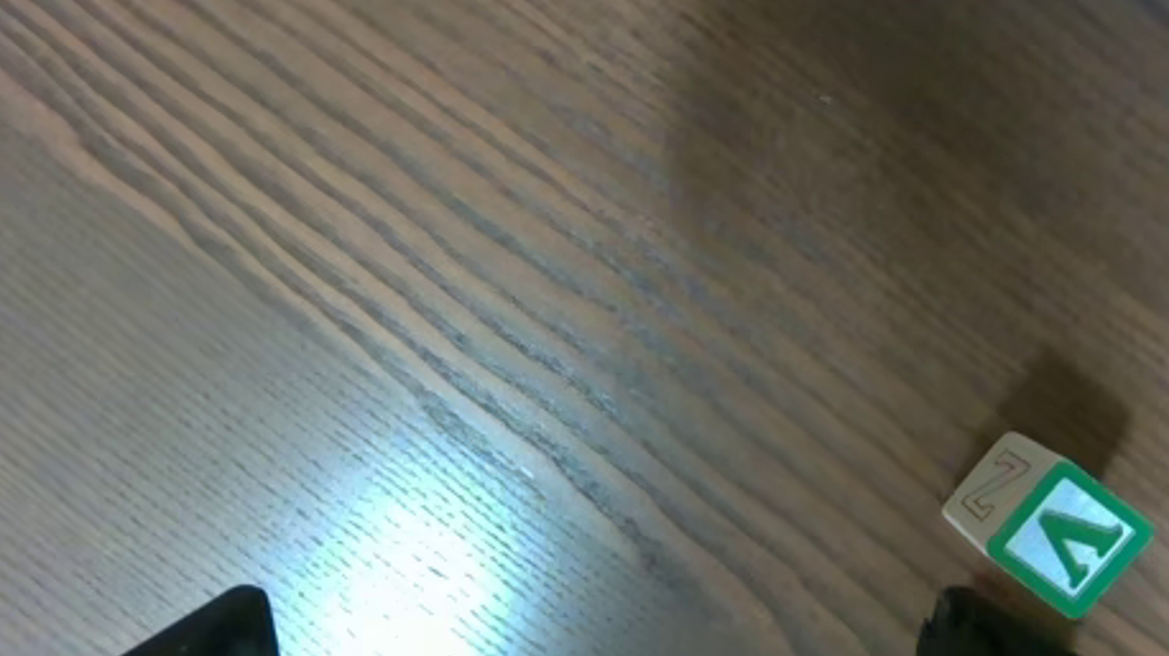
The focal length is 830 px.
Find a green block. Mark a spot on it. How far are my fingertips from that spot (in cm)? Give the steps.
Where the fingertips would meet: at (584, 637), depth ≈ 9.5 cm
Green block: at (1073, 537), depth ≈ 20.0 cm
Forward = object depth - fingertip depth = 20.0 - 9.5 = 10.5 cm
Right of the fingertips ≈ 11.8 cm
Down from the fingertips ≈ 1.3 cm
Total distance = √(forward² + right² + down²) = √(10.5² + 11.8² + 1.3²) = 15.8 cm
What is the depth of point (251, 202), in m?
0.234
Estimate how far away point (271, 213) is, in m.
0.234
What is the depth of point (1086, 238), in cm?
22.0
